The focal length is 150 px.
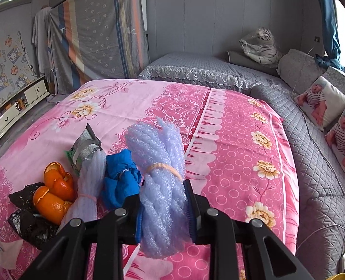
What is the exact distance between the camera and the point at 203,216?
0.251 ft

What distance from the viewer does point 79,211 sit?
0.13m

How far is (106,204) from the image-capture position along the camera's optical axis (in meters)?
0.16

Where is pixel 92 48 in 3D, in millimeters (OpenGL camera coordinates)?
(-1041, 1217, -1498)

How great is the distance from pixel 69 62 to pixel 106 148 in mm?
2294

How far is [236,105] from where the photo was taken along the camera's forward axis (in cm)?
36.8

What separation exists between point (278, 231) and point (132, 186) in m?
0.21

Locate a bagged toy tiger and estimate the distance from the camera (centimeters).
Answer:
[262,45], 134.4 centimeters

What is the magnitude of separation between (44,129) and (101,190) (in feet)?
1.03

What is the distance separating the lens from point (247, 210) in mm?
164

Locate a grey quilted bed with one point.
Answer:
(313, 143)

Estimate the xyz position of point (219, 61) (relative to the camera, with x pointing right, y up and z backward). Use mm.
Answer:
(554, 926, -1538)

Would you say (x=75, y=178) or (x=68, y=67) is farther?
(x=68, y=67)

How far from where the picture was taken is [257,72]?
1.36m

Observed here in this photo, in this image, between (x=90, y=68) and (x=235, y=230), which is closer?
(x=235, y=230)

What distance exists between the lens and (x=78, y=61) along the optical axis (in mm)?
1608

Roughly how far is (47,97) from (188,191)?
3.13 m

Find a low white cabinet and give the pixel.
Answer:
(8,114)

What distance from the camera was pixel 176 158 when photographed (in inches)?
4.85

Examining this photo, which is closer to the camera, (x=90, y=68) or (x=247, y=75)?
(x=247, y=75)
